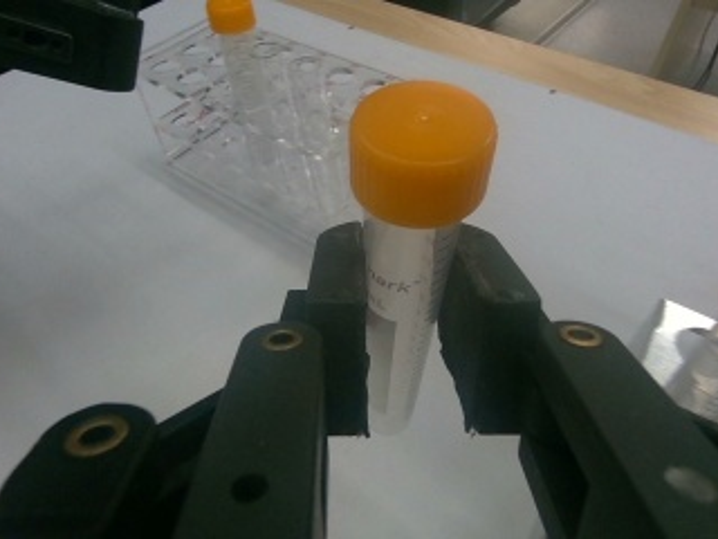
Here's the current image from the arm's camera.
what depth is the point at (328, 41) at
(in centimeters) 44.6 cm
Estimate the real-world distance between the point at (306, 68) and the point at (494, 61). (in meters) 0.243 m
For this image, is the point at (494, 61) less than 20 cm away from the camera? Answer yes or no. no
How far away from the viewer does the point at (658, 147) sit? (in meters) 0.333 m
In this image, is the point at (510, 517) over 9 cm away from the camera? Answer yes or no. yes
